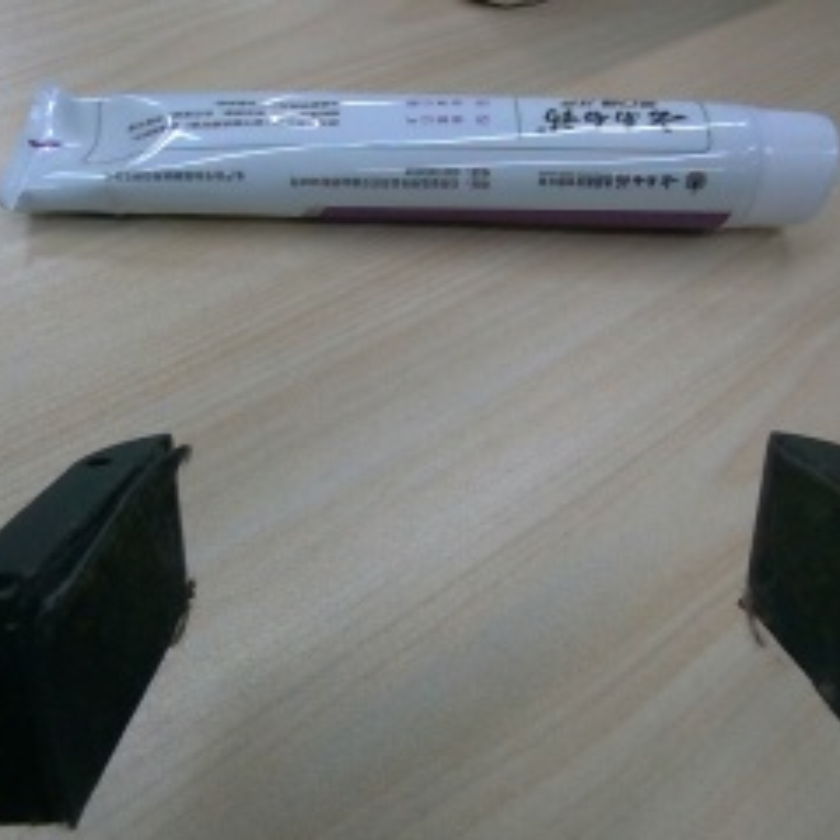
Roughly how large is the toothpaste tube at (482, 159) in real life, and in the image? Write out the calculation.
Real size ≈ 20.0 cm
Endpoints: (20, 147), (839, 169)
Apparent size = √((839 − 20)² + (169 − 147)²) = 819 px
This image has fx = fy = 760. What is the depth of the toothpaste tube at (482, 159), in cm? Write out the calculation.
Distance from the camera = focal length × real size / apparent size = 760 × 20.0 / 819 = 18.6 cm
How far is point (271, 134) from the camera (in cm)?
17.8
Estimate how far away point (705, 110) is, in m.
0.183
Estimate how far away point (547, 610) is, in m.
0.137
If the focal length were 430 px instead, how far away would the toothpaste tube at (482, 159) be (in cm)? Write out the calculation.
Distance from the camera = focal length × real size / apparent size = 430 × 20.0 / 819 = 10.5 cm
